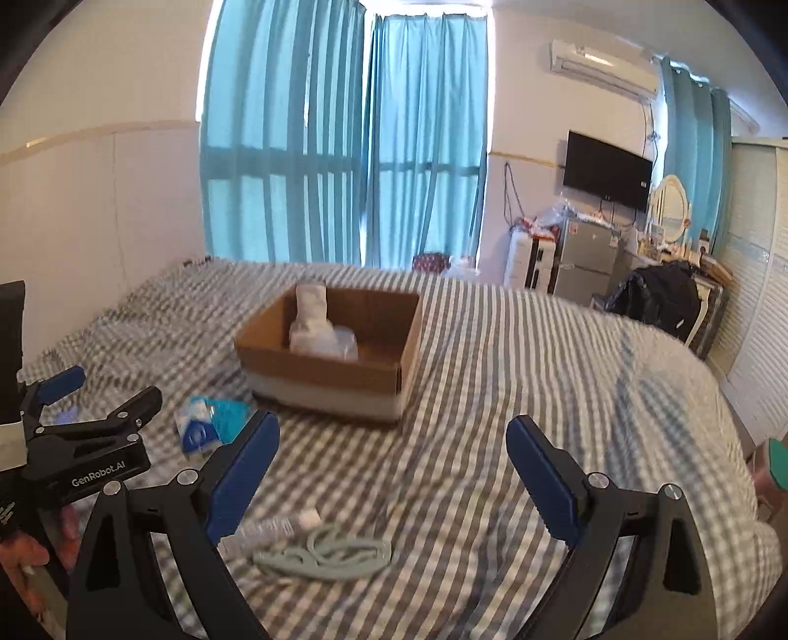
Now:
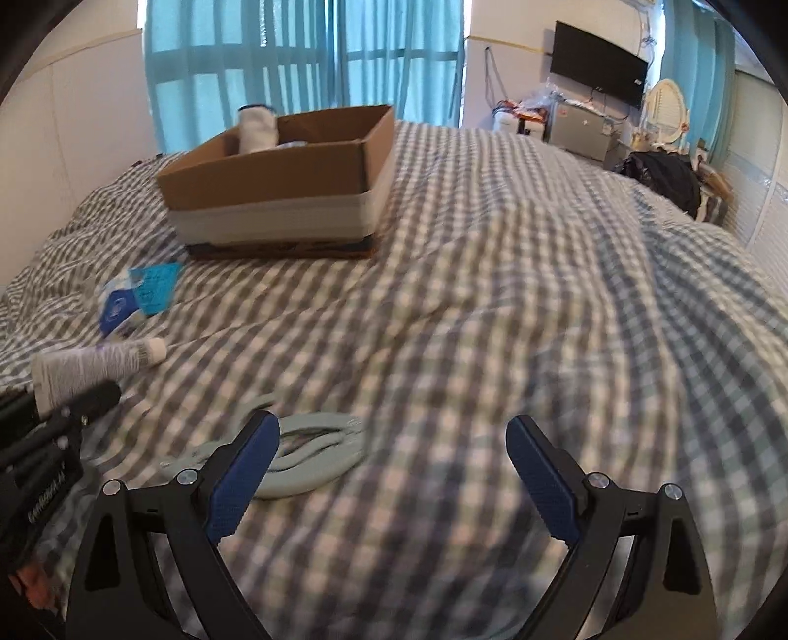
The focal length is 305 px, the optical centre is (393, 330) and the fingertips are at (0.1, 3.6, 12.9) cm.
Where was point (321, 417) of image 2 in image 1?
[364, 540]
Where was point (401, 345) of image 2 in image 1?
[414, 501]
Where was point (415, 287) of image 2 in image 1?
[426, 466]
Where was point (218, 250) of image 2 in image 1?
[282, 405]
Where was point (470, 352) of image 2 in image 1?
[456, 509]
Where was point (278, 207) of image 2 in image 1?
[335, 393]
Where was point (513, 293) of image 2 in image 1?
[490, 469]
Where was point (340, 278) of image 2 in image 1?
[376, 446]
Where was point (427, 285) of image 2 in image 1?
[434, 465]
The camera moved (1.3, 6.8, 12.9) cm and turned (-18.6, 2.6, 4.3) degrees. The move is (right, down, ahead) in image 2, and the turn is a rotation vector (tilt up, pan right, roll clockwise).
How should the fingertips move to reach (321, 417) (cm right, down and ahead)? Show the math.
Same point in image 1: (364, 540)
Lens distortion: large, but it mostly cancels out here
Without the rotation = (364, 540) rotated by (18.6, -2.6, -4.3) degrees = (365, 419)
Shift in x = 365 − 321 = 44 px
Pixels from centre = 365 − 393 = -28 px
Depth = (focal length × move right − pixels from centre × move ahead) ÷ shift = (305 × 1.3 − (-28) × 12.9) ÷ 44 = (396.5 − (-361.2)) ÷ 44 = 757.7 ÷ 44 = 17.2 cm
Right of the camera ≈ -4.3 cm
Down from the camera ≈ 5.1 cm
From the fingertips = (right, down, depth) − fingertips = (-4.3, 5.1, 17.2) − (0.1, 3.6, 12.9) = (-4.4, 1.5, 4.3) cm
Between the fingers? no
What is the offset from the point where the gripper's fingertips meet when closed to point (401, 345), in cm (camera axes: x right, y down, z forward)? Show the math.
Same point in image 1: (414, 501)
Lens distortion: too large to triangulate
Estimated depth ≈ 19.4 cm
Right of the camera = (x − centre x) × depth ÷ focal length = (401 − 393) × 19.4 ÷ 305 = 0.5 cm
Down from the camera = (y − centre y) × depth ÷ focal length = (345 − 330) × 19.4 ÷ 305 = 1.0 cm
From the fingertips = (right, down, depth) − fingertips = (0.5, 1.0, 19.4) − (0.1, 3.6, 12.9) = (0.4, -2.6, 6.5) cm
Between the fingers? no
